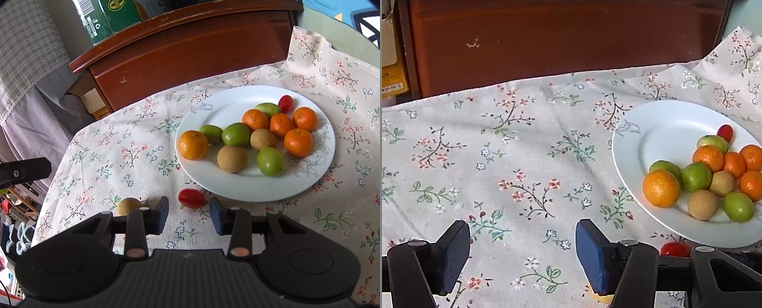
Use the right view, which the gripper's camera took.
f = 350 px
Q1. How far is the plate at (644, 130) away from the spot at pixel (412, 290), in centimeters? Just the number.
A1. 33.4

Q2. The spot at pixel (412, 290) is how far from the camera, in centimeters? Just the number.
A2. 7.2

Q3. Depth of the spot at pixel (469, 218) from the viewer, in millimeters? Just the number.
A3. 280

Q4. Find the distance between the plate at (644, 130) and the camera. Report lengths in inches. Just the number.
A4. 14.9

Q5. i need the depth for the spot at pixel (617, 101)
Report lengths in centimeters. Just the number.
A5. 40.9

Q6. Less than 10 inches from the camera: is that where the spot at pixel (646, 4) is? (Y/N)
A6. N

